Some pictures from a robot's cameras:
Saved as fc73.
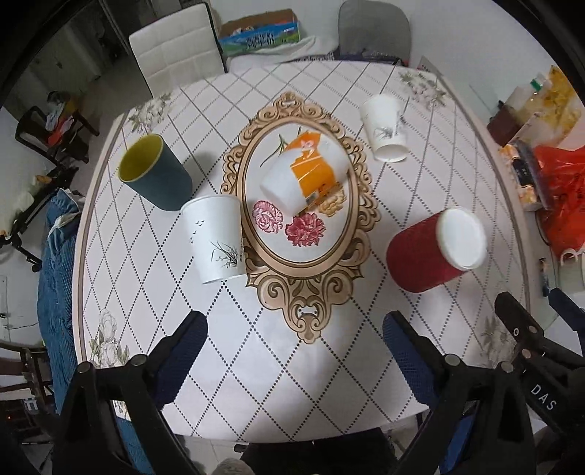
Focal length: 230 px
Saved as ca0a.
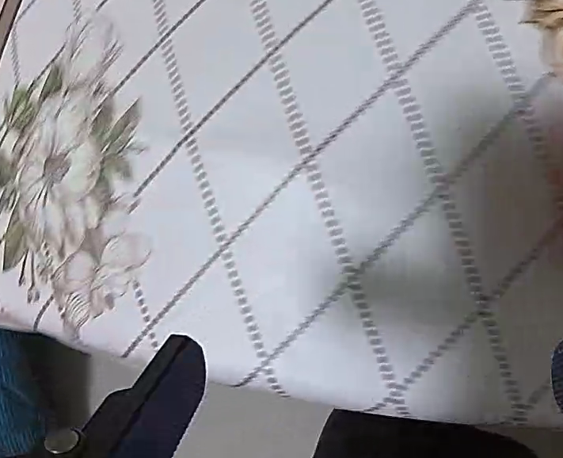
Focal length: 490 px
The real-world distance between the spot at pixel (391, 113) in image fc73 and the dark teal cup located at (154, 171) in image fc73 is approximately thirty-two centimetres.
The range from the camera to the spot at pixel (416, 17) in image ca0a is twenty-four centimetres.
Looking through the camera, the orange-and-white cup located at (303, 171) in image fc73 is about twenty-three centimetres away.
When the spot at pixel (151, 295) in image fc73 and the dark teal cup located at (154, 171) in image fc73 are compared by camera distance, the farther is the spot at pixel (151, 295) in image fc73.
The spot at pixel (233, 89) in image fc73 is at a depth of thirty-six centimetres.
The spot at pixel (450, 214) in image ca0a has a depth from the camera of twenty-three centimetres.
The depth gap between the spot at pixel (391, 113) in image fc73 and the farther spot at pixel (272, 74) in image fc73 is twelve centimetres.
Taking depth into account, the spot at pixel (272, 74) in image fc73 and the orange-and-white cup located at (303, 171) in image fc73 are thirty-three centimetres apart.
